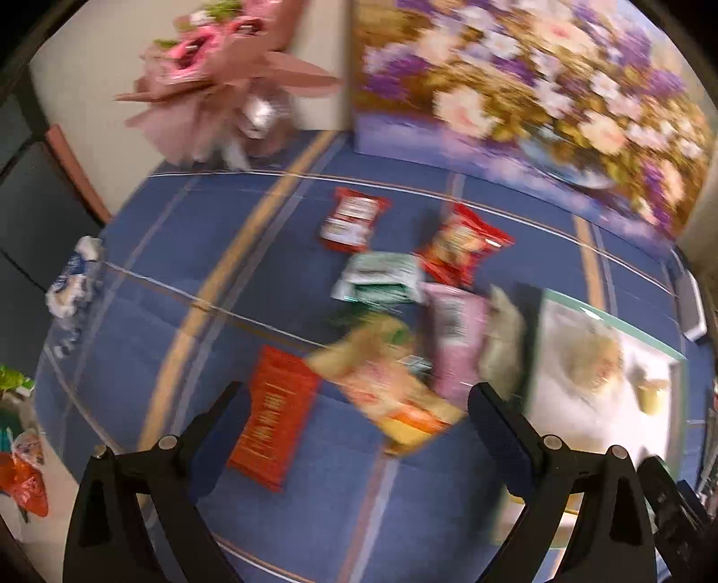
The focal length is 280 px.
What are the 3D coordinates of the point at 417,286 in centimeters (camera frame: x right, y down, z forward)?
(5.0, -1.8, 22.6)

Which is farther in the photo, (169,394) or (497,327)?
(169,394)

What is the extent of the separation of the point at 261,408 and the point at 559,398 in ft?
0.88

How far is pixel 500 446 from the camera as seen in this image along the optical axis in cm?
7.7

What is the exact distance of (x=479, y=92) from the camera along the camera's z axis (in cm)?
24.1

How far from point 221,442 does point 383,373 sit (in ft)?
0.35

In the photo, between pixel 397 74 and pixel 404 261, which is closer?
pixel 404 261

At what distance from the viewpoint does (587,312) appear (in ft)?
0.68

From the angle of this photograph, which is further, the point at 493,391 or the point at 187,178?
the point at 187,178

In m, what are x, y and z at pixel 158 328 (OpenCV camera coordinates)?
(-0.231, 0.024, 0.258)

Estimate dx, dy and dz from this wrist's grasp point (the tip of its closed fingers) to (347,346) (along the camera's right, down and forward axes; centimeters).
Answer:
(-0.7, -0.8, 5.4)

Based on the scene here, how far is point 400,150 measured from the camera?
0.35 m

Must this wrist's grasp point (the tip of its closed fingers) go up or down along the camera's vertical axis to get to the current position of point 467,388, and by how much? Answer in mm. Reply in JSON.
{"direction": "down", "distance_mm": 25}

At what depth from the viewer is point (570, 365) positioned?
8.17 inches

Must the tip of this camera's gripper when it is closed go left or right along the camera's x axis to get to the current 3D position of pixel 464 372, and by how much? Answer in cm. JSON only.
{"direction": "right", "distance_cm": 7.9}

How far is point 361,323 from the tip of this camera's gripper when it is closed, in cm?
10.1

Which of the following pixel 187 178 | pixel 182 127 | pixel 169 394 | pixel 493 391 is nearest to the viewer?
pixel 493 391

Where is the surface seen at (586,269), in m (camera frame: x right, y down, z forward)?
(0.290, -0.048, 0.259)

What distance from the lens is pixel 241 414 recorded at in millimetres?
96

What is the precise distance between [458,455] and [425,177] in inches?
13.19

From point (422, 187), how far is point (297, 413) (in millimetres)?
304

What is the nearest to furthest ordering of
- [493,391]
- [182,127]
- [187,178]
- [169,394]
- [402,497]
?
1. [493,391]
2. [402,497]
3. [169,394]
4. [182,127]
5. [187,178]

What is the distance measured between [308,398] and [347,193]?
0.724 feet

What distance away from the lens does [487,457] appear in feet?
0.60

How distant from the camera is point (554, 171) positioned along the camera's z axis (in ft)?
0.90

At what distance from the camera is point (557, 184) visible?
28.6 centimetres

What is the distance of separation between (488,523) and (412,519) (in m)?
0.07
